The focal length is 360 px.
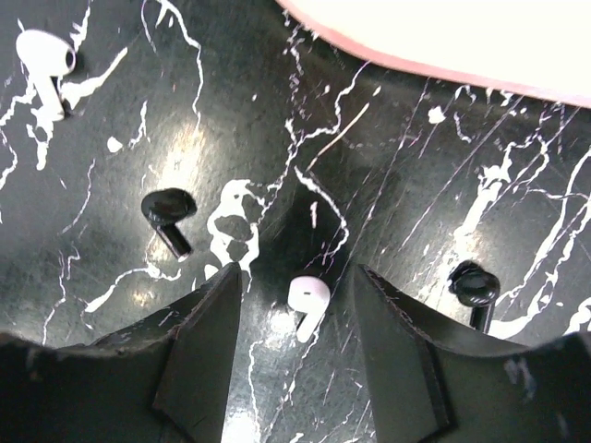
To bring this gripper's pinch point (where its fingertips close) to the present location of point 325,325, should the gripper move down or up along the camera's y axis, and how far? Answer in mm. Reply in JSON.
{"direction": "down", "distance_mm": 27}

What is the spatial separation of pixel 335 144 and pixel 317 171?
0.014 m

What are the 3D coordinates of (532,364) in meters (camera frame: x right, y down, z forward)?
(0.026, 0.015, 0.039)

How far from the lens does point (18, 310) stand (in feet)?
0.560

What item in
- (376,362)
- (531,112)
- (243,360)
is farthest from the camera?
(243,360)

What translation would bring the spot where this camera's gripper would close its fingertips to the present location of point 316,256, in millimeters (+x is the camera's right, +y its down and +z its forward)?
(9, -6, 12)

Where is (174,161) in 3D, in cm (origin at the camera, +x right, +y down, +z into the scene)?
(-5.4, -2.8, 15.5)

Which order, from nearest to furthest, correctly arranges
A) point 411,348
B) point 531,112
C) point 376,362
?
point 411,348 → point 376,362 → point 531,112

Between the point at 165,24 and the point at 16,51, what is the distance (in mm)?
64

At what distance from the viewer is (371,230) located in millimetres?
159

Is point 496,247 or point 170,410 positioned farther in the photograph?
point 496,247

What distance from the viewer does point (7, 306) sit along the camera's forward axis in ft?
0.560

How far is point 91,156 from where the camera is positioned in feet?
0.510

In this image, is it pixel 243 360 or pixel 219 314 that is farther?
pixel 243 360

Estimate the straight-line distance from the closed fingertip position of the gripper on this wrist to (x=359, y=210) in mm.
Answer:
39

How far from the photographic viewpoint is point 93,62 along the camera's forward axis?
14.8 centimetres

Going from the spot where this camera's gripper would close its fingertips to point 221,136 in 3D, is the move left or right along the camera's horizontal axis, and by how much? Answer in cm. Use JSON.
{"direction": "left", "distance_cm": 3.1}

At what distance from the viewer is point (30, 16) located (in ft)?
0.476

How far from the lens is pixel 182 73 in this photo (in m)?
0.148

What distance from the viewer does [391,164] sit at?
153 mm

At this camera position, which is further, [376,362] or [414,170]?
[414,170]

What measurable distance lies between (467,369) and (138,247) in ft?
0.492

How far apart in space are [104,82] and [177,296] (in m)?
0.098

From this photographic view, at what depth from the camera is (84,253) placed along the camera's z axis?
6.47 inches

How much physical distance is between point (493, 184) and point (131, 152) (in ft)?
0.511

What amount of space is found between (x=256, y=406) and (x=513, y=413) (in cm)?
15.7

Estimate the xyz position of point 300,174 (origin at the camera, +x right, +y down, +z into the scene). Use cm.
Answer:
(0.1, -2.2, 15.5)
